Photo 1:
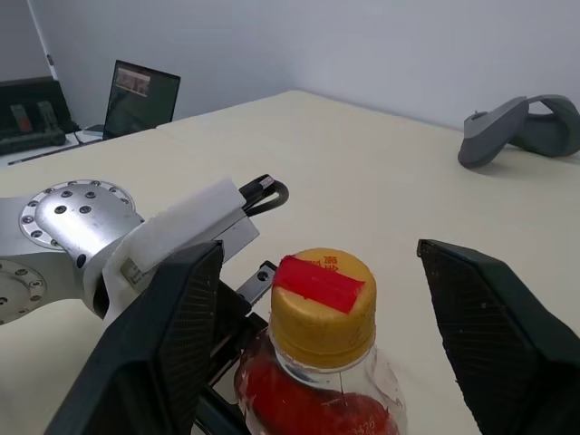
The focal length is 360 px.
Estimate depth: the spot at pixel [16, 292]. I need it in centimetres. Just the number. 19.7
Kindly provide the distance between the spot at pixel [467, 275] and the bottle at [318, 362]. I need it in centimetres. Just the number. 4.6
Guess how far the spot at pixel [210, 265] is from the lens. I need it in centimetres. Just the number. 8.9
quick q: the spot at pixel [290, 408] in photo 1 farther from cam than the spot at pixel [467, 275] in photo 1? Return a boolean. true
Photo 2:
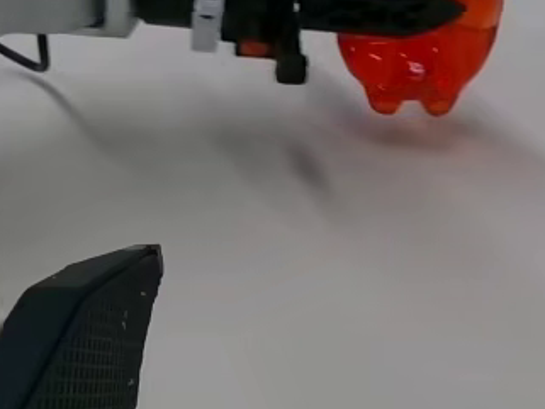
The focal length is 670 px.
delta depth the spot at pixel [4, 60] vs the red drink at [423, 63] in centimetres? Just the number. 7.0
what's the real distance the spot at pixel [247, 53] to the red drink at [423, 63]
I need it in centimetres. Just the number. 8.8
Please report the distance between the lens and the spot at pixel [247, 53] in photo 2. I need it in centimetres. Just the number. 30.7
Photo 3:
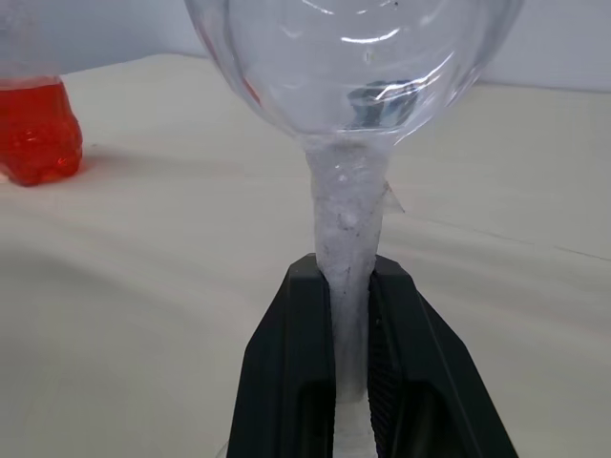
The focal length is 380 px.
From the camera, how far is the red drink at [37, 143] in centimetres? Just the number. 29.3
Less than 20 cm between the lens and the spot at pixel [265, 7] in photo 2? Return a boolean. false
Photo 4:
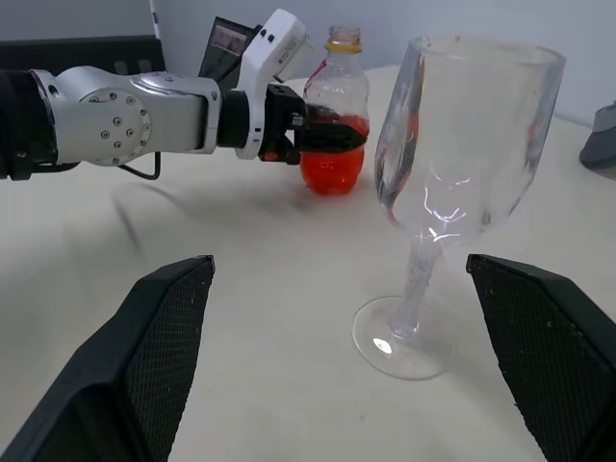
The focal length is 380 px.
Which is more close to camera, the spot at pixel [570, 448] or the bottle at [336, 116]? spot at pixel [570, 448]
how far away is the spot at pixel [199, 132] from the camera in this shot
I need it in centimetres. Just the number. 32.2
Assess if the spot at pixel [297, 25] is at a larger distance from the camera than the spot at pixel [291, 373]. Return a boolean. true
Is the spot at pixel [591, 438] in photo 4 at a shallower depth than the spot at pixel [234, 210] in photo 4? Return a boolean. true
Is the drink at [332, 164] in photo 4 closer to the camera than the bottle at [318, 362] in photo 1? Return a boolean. false
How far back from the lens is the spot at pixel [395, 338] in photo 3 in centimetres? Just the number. 6.4
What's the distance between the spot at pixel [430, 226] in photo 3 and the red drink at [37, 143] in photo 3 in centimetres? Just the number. 29.9
